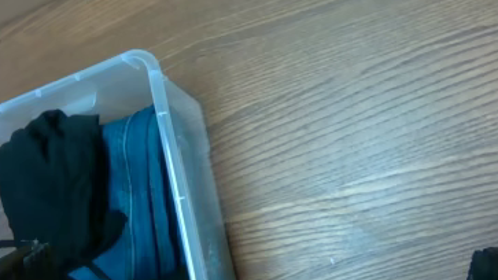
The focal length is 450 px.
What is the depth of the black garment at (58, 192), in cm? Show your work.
Physical span ≈ 15.9 cm
Opposite edges: (38, 116), (77, 262)
Apparent span = sqrt((77 - 38)^2 + (262 - 116)^2) = 151 px
Depth = focal length * physical span / apparent span = 450 * 15.9 / 151 = 47.4 cm
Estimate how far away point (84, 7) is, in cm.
64.6
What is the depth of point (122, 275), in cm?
46.1
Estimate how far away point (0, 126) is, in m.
0.502
